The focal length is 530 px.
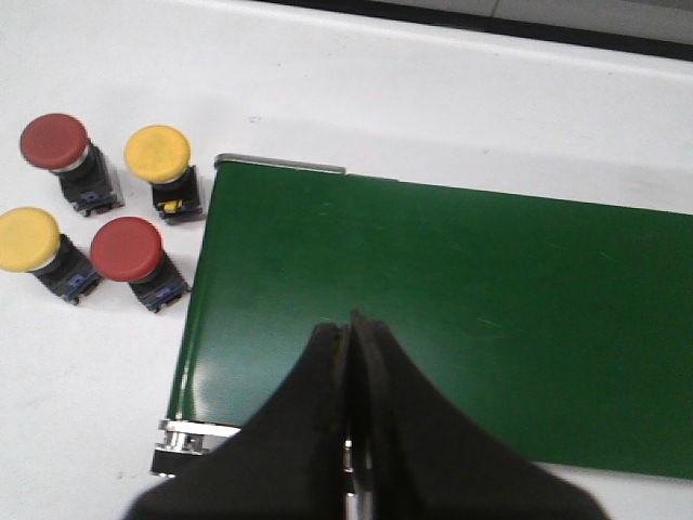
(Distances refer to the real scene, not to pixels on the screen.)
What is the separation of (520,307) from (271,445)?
0.835 feet

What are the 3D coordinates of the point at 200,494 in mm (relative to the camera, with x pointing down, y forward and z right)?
(28, 58, -16)

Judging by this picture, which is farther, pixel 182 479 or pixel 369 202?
pixel 369 202

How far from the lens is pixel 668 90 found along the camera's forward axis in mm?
441

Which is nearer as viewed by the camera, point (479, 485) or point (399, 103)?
point (479, 485)

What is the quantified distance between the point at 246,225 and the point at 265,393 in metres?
0.09

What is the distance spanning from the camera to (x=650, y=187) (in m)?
0.41

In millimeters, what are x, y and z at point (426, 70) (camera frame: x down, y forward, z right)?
(-135, 437, 64)

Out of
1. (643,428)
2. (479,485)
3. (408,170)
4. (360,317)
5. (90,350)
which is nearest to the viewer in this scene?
(479,485)

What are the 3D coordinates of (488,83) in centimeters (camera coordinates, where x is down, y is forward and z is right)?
(-12.4, 43.5, 11.5)

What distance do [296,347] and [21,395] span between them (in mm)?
186

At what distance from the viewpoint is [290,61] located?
17.04 inches

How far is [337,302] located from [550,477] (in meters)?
0.23

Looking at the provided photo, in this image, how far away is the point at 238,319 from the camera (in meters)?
0.29

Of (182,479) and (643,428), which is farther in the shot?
(643,428)

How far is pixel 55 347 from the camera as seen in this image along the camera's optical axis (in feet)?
1.13

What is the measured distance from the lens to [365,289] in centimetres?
29.9

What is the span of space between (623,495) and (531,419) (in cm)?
11.6

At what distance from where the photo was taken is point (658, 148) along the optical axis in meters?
0.42

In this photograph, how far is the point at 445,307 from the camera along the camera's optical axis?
29.8cm

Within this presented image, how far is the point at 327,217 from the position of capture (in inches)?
12.31

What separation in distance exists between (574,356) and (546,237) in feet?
0.23

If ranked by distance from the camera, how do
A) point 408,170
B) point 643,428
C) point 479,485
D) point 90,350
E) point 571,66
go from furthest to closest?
point 571,66, point 408,170, point 90,350, point 643,428, point 479,485
